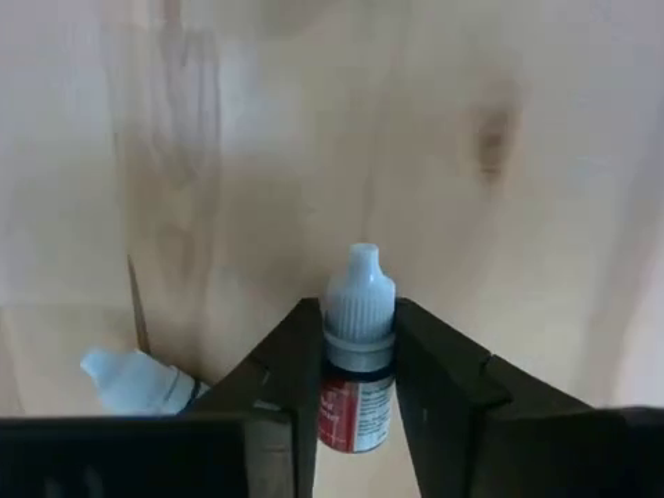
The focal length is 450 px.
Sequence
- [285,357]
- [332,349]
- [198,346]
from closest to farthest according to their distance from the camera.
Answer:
1. [285,357]
2. [332,349]
3. [198,346]

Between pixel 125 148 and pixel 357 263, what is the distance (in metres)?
0.057

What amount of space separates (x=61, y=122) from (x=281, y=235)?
54 mm

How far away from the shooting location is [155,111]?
9.5 cm

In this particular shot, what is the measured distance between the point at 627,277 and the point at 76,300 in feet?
0.465

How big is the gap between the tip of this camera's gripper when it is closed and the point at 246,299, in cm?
3.0

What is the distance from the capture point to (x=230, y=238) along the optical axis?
0.352ft

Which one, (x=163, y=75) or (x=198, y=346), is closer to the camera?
(x=163, y=75)

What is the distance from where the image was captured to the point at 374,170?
4.09 inches

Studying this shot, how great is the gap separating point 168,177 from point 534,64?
0.084 metres

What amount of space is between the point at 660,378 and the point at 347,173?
0.112 meters

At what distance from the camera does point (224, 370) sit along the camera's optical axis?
121 mm

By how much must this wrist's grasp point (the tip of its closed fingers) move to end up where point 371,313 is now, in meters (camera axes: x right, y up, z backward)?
(0.000, 0.005, 0.016)

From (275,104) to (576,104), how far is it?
0.067 metres

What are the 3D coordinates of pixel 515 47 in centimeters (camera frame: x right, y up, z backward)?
(3.9, 4.3, -9.6)

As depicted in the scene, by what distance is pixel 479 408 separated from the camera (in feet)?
0.206

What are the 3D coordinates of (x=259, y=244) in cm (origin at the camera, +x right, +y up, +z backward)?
(-1.8, 0.1, -10.8)

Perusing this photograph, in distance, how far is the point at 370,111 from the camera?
0.325ft

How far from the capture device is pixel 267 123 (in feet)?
0.322

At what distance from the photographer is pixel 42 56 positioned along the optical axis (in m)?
0.090

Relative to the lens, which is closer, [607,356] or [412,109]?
[412,109]

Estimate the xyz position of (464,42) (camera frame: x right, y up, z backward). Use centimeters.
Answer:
(2.8, 4.4, -9.5)

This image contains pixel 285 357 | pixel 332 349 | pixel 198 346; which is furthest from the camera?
pixel 198 346

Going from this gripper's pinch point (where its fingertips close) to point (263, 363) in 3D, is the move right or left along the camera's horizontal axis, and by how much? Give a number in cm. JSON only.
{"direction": "left", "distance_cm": 1.9}

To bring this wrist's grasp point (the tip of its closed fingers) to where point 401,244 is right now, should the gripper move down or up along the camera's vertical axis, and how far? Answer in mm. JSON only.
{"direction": "up", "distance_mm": 19}

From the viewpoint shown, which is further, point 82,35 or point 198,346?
point 198,346

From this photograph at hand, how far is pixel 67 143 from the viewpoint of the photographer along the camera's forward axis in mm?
96
